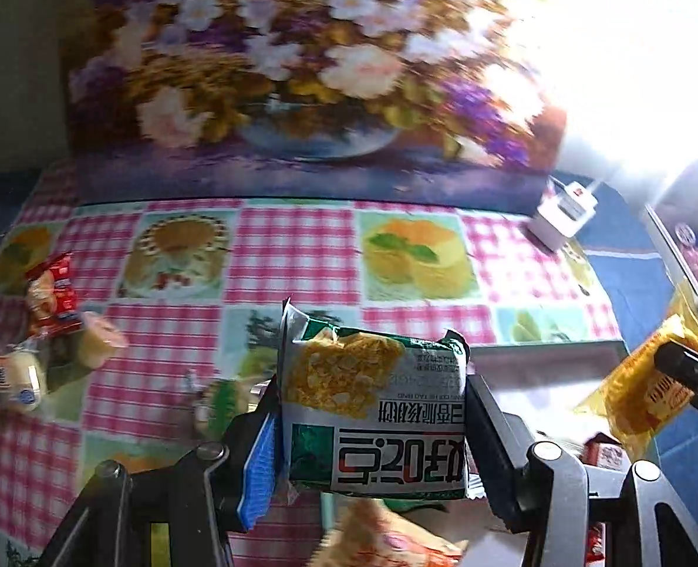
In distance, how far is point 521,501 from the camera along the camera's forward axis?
0.059 m

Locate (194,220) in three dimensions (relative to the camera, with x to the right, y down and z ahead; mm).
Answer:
(-167, -67, 360)

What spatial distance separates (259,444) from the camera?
7.9 centimetres

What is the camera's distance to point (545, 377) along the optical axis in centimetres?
28.1

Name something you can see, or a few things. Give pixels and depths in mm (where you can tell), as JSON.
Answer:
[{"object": "counter", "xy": [288, 251], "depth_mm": 344}, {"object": "orange-and-cream wrapped snack", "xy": [388, 553], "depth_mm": 154}, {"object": "red packet", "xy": [53, 292]}, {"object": "flower painting", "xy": [306, 40], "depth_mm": 280}, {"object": "white tray", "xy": [546, 363], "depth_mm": 288}, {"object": "clear-wrapped bun", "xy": [15, 380]}]

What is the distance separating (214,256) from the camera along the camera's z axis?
1.096 feet

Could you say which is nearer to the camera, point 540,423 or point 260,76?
point 540,423

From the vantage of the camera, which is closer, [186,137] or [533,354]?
[533,354]

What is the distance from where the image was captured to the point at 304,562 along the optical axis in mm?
190

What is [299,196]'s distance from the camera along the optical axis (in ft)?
1.269

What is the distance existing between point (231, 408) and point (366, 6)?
0.355 meters

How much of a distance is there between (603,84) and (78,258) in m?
0.653

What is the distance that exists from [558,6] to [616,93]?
157 mm

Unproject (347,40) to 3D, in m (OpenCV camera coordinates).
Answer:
(-0.006, -0.227, 0.282)

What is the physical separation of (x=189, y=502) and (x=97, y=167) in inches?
16.96

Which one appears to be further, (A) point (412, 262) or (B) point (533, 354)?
(A) point (412, 262)

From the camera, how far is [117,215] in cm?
35.8

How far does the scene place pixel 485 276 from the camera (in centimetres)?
34.6
